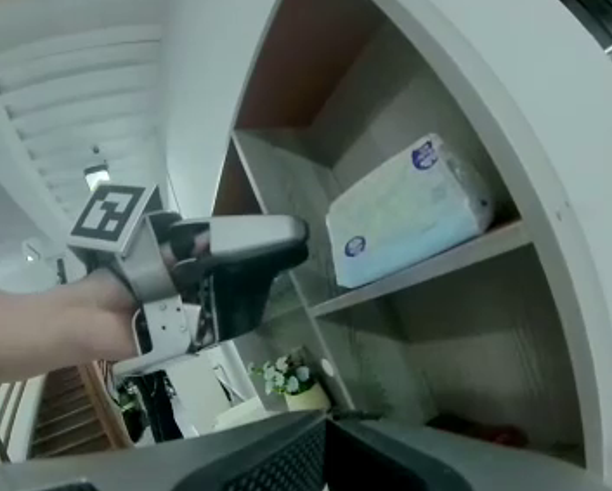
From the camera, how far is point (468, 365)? Approximately 0.278 meters
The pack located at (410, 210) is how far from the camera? Approximately 0.198 meters
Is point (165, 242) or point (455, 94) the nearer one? Point (455, 94)
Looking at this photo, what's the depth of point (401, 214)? Approximately 0.204 meters
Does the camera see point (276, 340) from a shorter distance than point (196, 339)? No
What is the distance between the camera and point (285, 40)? Approximately 0.257 meters
